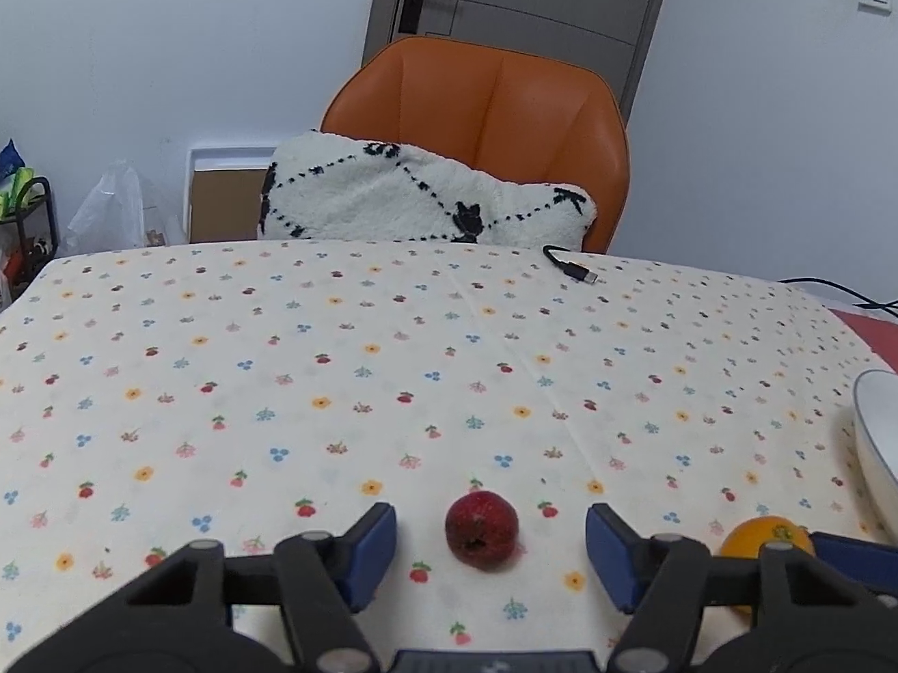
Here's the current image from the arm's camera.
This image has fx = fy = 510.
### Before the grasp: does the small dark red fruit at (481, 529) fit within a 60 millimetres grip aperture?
yes

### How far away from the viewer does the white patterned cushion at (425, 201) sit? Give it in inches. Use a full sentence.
From where the picture was taken, the white patterned cushion at (425, 201) is about 26 inches away.

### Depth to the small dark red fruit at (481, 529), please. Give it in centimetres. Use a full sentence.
The distance from the camera to the small dark red fruit at (481, 529) is 16 centimetres.

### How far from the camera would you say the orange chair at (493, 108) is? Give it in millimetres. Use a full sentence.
Looking through the camera, the orange chair at (493, 108) is about 744 millimetres away.

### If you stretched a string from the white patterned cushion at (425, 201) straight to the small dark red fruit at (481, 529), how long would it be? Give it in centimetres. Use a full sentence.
Going straight from the white patterned cushion at (425, 201) to the small dark red fruit at (481, 529) covers 60 centimetres.

